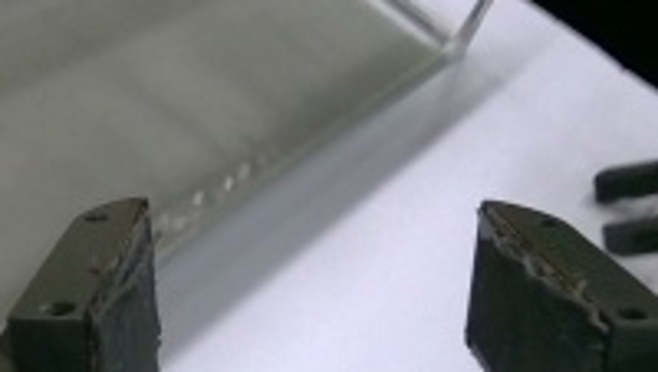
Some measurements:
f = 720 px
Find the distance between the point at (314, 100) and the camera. roughly 457 millimeters
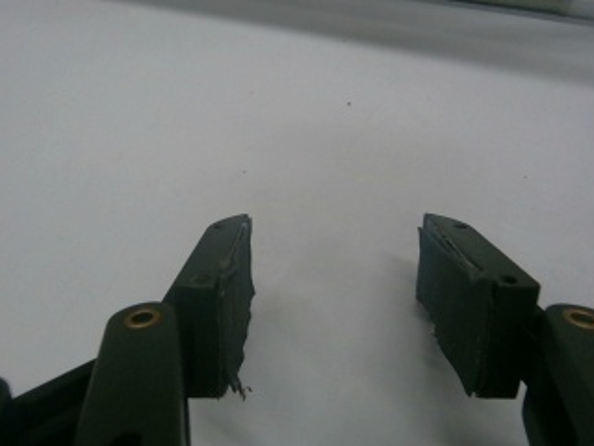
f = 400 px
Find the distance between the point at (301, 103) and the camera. roughly 160 millimeters
